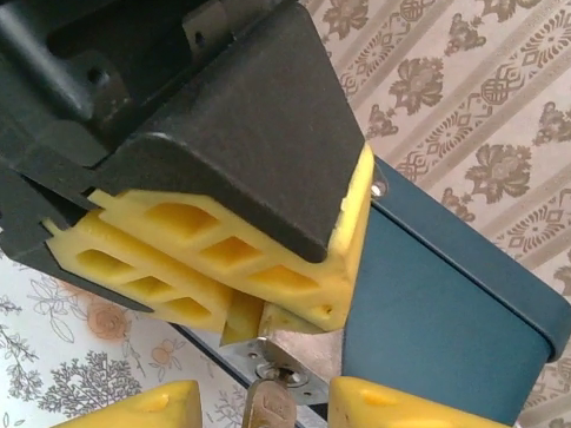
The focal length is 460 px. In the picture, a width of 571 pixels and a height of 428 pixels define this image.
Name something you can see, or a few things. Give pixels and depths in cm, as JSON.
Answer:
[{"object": "key", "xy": [267, 413], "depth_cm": 9.4}, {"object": "small padlock", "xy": [289, 376], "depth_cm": 10.1}]

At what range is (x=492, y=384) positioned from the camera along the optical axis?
0.446 feet

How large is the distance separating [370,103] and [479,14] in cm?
15.5

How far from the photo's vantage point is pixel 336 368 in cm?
10.5

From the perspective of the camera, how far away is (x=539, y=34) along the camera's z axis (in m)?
0.488

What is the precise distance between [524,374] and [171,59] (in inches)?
5.26

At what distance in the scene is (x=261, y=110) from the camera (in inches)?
2.94

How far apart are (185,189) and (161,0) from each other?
0.033 m

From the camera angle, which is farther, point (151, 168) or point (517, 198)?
point (517, 198)

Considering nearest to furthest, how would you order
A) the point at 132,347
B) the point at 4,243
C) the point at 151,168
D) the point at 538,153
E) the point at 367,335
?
the point at 151,168 → the point at 4,243 → the point at 367,335 → the point at 132,347 → the point at 538,153

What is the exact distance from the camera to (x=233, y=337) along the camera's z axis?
96 millimetres

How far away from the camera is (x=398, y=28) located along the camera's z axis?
574 millimetres

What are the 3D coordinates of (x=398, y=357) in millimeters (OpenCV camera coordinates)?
(32, 41, 132)

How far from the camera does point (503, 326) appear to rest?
142 mm

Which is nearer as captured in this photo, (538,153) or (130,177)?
(130,177)

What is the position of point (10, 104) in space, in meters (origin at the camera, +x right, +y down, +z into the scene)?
(-0.035, -0.014, 0.056)

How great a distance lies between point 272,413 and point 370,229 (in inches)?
2.66

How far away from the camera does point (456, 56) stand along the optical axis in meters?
0.539
